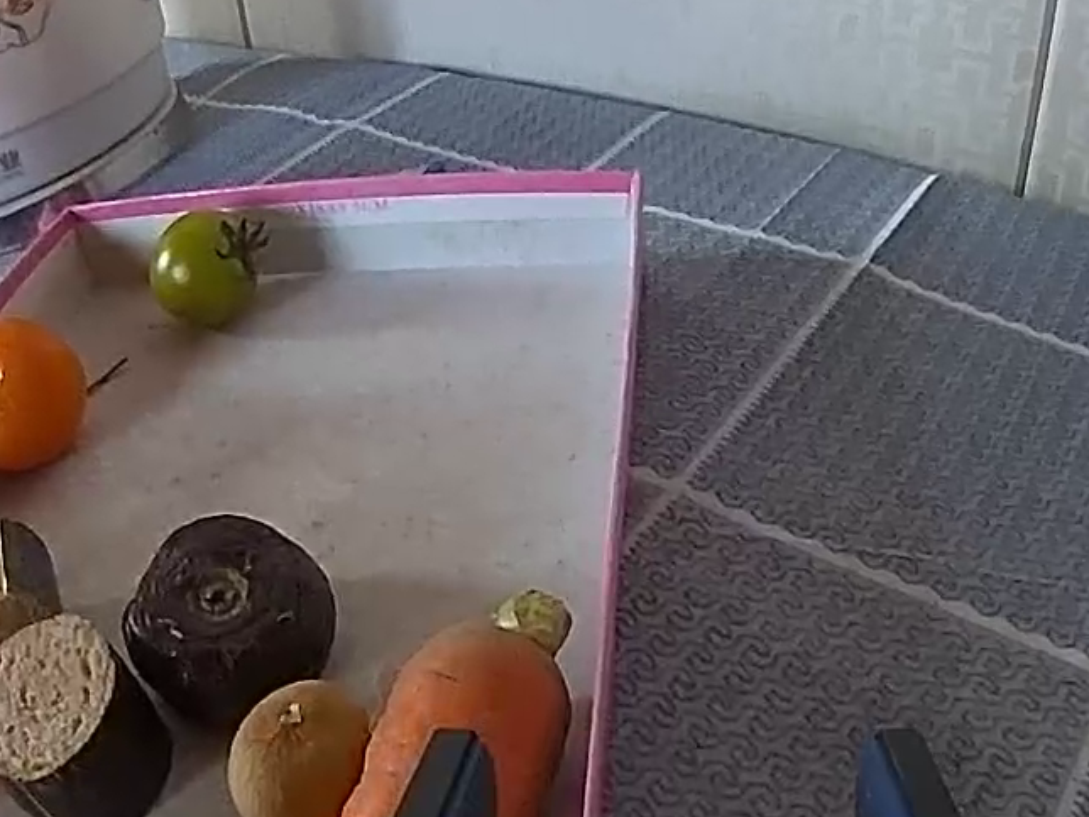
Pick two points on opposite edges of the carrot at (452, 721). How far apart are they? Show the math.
True span ≈ 2.9 cm
Endpoints: (387, 697), (560, 761)
Apparent span = √((560 - 387)² + (761 - 697)²) = 184 px
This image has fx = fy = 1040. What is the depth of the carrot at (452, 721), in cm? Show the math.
Distance = focal length × true span / apparent span = 1040 × 2.9 / 184 = 16.4 cm
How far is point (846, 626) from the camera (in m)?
0.204
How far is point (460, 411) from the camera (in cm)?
25.1
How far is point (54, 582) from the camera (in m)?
0.191
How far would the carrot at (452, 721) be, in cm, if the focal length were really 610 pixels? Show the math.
Distance = focal length × true span / apparent span = 610 × 2.9 / 184 = 9.6 cm
